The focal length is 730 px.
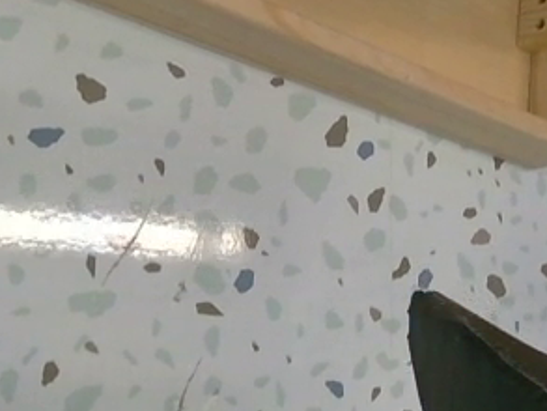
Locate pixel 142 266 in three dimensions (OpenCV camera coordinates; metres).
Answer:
(-0.074, 0.034, 0.412)

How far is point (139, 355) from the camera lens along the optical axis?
404mm

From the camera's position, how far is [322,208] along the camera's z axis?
18.95 inches

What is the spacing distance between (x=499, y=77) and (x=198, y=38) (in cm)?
26.5

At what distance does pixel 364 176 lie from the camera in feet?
1.653

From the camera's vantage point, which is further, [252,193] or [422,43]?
[422,43]

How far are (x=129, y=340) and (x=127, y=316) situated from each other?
0.53 inches

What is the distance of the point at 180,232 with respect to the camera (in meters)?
0.426

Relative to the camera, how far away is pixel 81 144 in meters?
0.401

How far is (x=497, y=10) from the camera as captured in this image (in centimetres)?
58.8

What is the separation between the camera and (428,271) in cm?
52.4

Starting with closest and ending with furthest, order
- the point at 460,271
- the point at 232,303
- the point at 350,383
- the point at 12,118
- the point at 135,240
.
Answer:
the point at 12,118 < the point at 135,240 < the point at 232,303 < the point at 350,383 < the point at 460,271

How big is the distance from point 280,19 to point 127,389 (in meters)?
0.225

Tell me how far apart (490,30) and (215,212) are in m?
0.287

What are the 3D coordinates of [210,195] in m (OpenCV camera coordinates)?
(-0.039, -0.006, 0.440)

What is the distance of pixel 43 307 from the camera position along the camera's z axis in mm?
380

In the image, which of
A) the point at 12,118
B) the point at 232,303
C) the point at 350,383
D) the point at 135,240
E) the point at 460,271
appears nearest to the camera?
the point at 12,118

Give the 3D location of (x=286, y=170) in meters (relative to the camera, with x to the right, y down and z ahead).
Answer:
(0.008, -0.022, 0.470)

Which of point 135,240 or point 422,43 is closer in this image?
point 135,240

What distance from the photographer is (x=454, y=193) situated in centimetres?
54.7

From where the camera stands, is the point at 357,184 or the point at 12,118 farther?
the point at 357,184

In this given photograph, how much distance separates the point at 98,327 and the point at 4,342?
0.050 m
